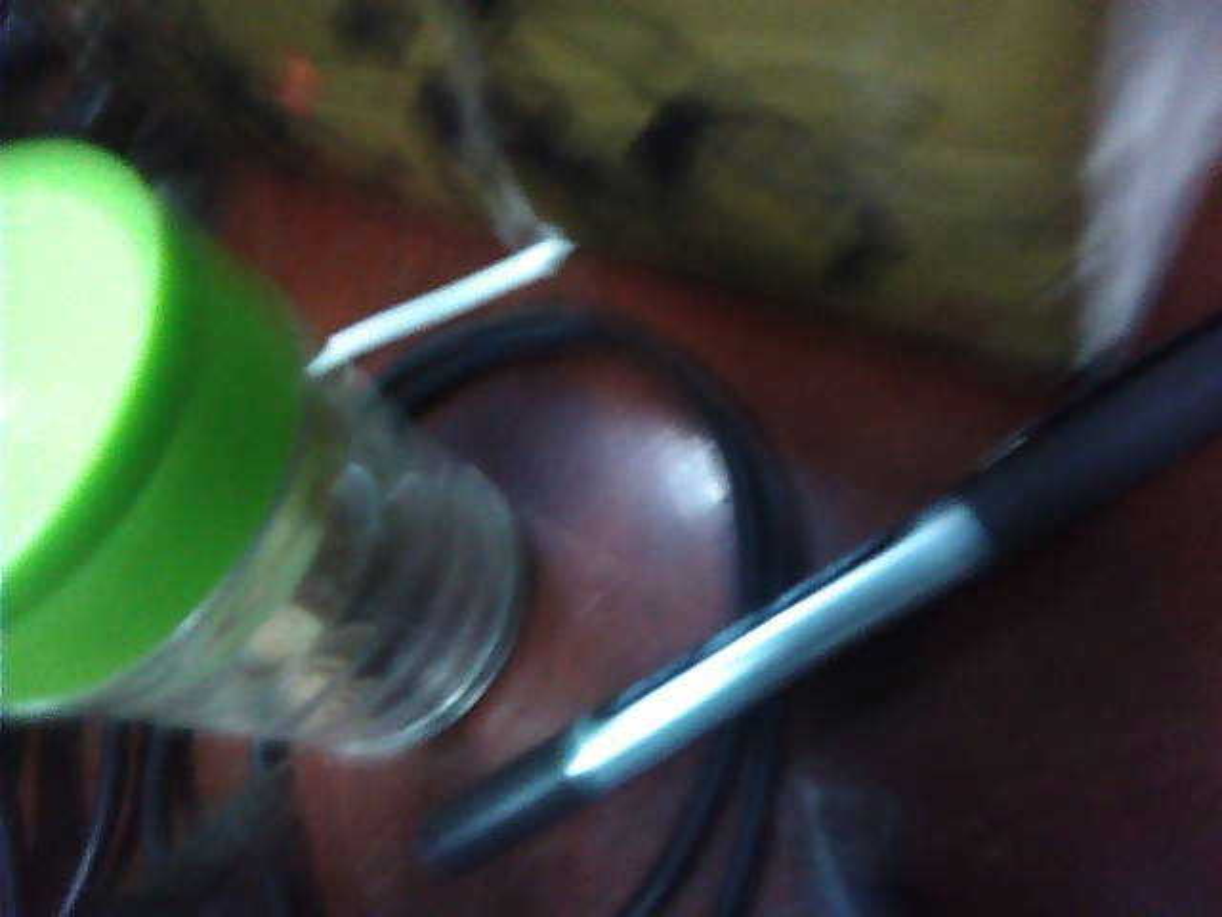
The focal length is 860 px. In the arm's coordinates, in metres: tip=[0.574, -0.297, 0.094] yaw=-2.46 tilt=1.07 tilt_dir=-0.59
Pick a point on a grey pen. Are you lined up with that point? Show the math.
Grey pen: pixel (1142, 419)
Spot straight below the gripper: (624, 826)
Error right in the image ≈ 0.068 m
Error up in the image ≈ 0.043 m
Image right, in the arm's axes = (cos(yaw), sin(yaw)) = (cos(-2.46), sin(-2.46)) = (-0.777, -0.630)
Image up, in the arm's axes = (-sin(yaw), cos(yaw)) = (0.630, -0.777)
Move = error right * image right + error up * image up = 0.068 * (-0.777, -0.630) + 0.043 * (0.630, -0.777) = (-0.026, -0.076) m
Target = tip + move = (0.574, -0.297) + (-0.026, -0.076) = (0.548, -0.373) m
Length of the move = sqrt((-0.026)^2 + (-0.076)^2) = 0.080 m
Lined up (within 0.02 m)? 0.080 >= 0.02, so no
